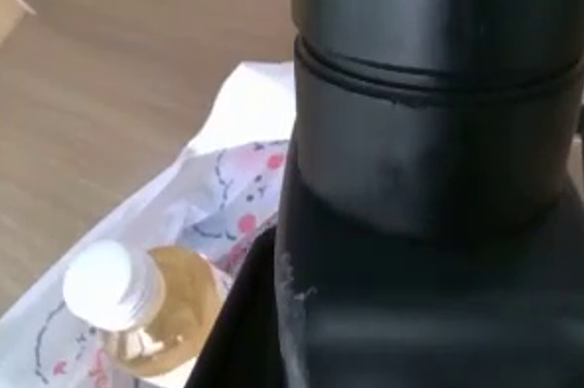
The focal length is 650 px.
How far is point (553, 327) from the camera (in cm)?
6.7
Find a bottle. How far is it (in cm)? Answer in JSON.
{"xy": [146, 296], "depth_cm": 28.4}
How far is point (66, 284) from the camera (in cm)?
28.2
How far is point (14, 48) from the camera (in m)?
0.673
